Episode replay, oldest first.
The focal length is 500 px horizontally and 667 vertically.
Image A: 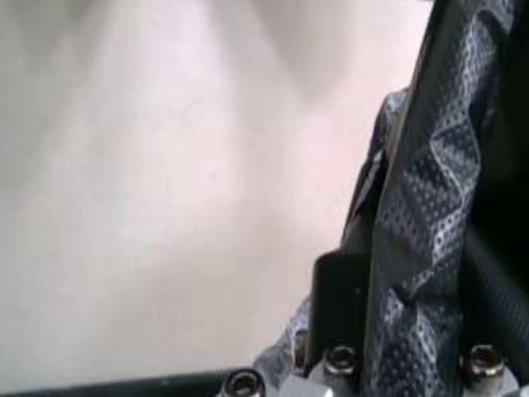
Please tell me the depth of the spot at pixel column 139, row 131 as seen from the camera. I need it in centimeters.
41.7 cm.
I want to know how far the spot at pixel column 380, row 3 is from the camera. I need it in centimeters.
40.9 cm.
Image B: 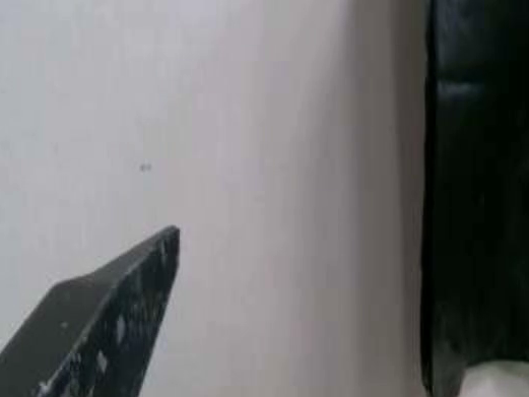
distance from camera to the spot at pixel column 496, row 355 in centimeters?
35.7 cm.
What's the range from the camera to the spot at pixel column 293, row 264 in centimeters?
38.1 cm.
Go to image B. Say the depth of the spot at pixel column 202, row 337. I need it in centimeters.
39.3 cm.
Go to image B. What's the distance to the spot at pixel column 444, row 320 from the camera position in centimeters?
29.4 cm.
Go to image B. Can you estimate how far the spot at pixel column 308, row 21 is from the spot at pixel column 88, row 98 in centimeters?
16.4 cm.
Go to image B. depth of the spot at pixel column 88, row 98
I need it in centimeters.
38.1 cm.
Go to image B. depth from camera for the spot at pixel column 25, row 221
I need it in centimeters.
39.5 cm.
